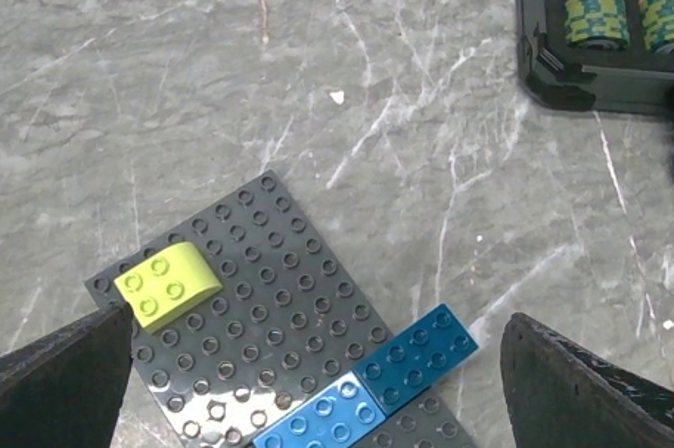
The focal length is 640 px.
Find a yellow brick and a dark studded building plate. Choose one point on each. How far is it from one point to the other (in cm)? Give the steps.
Yellow brick: at (170, 280), depth ≈ 34.4 cm
Dark studded building plate: at (266, 342), depth ≈ 35.7 cm
Difference across the image ≈ 6.1 cm
Depth difference = 35.7 - 34.4 = 1.3 cm
Straight-line distance = √(difference across the image² + depth difference²) = √(6.1² + 1.3²) = 6.2 cm
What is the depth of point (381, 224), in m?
0.406
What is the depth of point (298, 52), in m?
0.447
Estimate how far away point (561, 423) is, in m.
0.109
